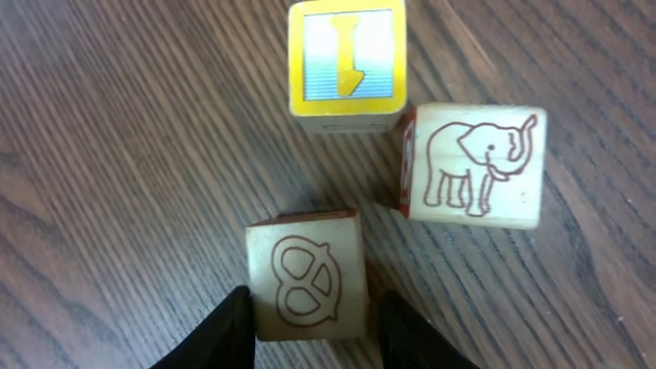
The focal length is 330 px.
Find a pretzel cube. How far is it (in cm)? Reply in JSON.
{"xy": [305, 276], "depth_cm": 8.4}
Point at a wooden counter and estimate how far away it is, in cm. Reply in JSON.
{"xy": [124, 154], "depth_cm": 12.3}
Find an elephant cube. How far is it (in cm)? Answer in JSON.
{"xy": [474, 166], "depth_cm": 7.9}
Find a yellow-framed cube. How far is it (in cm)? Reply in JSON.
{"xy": [347, 64], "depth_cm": 8.4}
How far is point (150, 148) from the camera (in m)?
0.122
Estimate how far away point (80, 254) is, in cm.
12.5
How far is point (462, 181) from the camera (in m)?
0.079
